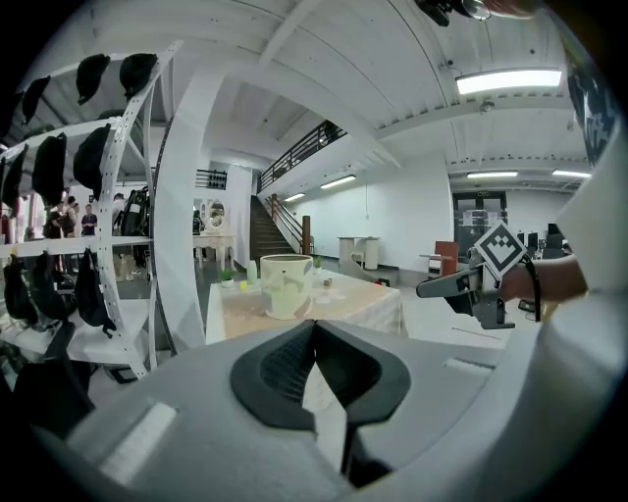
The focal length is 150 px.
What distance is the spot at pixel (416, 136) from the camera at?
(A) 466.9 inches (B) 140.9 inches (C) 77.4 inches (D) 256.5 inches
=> C
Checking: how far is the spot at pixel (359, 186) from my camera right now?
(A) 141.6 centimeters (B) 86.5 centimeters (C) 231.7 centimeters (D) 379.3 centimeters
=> D
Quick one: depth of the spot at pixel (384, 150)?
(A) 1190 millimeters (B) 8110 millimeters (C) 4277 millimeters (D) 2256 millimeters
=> D
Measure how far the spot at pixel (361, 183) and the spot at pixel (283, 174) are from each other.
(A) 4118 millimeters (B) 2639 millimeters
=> B
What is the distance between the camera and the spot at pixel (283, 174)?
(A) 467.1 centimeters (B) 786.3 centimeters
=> A
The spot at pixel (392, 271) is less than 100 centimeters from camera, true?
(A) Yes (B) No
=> B
